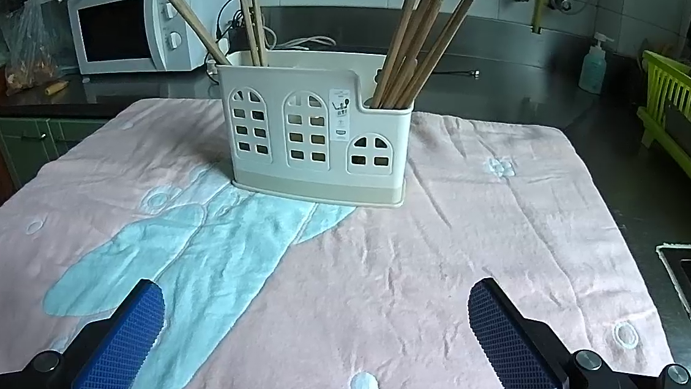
the white slotted plastic utensil caddy how wide
[A] 0.116 metres
[B] 0.186 metres
[C] 0.298 metres
B
Could you estimate how far the white slotted plastic utensil caddy is from the camera?
[A] 0.174 metres
[B] 0.363 metres
B
